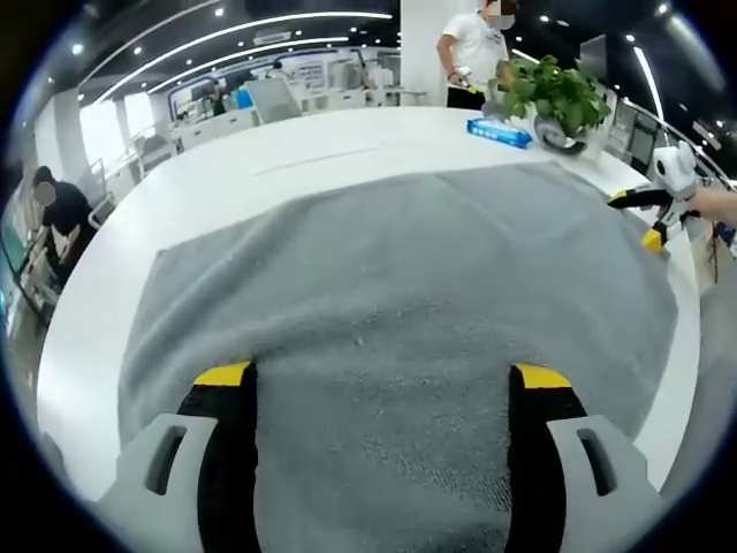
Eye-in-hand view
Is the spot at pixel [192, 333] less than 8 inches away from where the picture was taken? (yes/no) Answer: Yes.
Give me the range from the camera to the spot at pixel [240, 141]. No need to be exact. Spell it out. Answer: Twenty-three inches.
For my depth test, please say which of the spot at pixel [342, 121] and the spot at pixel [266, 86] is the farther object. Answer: The spot at pixel [266, 86].
